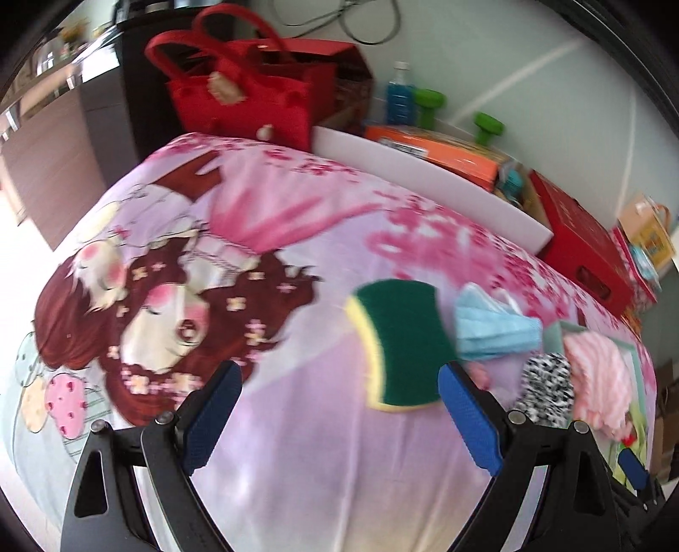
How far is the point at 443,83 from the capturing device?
0.41 metres

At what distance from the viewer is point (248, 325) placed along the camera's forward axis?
0.19 metres

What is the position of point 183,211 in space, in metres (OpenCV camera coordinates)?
(-0.165, -0.086, 0.235)

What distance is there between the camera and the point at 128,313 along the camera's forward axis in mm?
171

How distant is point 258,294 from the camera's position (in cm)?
20.4

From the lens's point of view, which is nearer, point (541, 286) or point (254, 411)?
point (254, 411)

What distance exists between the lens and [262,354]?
17.8 centimetres

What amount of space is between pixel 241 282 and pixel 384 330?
12.2 cm

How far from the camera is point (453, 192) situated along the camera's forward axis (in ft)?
1.07

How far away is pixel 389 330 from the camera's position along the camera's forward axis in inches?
6.79

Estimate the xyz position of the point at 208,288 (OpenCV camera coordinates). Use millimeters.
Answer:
(-109, -3, 199)

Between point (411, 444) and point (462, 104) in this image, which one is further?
point (462, 104)

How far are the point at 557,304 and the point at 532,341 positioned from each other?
6.02 inches

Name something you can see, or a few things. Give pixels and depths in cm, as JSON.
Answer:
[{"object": "cartoon-print bed cover", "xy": [263, 476], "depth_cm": 13.1}, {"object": "blue face mask", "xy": [494, 333], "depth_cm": 18.7}]

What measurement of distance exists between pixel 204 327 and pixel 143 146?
46.7cm

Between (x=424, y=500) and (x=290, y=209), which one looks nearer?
(x=424, y=500)

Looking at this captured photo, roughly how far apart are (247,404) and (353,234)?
185 mm

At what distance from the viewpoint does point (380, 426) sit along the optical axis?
0.16 metres
